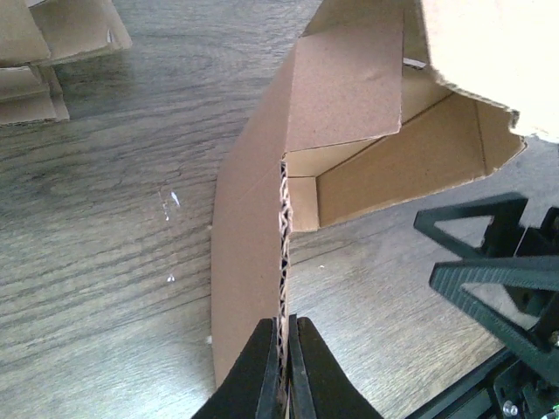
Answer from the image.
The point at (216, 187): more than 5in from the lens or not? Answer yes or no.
yes
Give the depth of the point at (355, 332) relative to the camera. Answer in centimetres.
about 32.0cm
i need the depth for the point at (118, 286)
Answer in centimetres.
about 24.9cm
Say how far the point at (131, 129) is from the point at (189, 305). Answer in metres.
about 0.147m
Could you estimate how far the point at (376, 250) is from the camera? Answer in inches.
about 13.6in
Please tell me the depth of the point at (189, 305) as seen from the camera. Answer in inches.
about 10.5in
